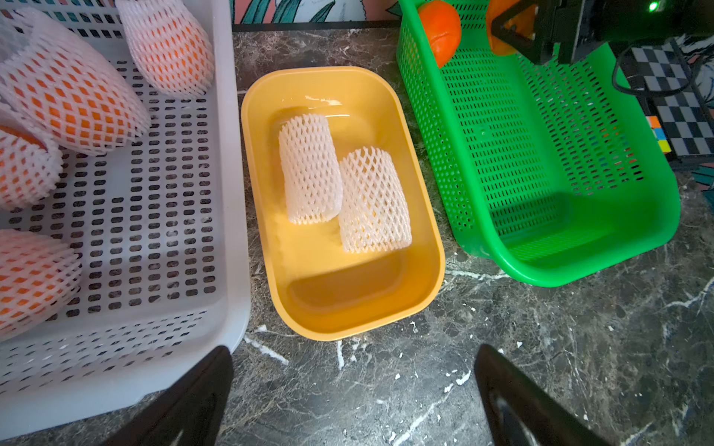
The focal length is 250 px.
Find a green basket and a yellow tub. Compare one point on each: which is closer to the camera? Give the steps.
Green basket: at (556, 181), depth ~ 37.1 cm
Yellow tub: at (338, 293), depth ~ 27.3 cm
Compare the depths: 27.3 < 37.1
Closer: yellow tub
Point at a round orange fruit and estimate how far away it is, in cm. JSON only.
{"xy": [440, 17], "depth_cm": 30.1}
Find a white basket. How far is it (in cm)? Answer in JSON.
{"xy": [140, 208], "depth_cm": 25.8}
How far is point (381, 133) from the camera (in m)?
0.309
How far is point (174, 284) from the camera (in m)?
0.248
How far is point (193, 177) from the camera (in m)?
0.269
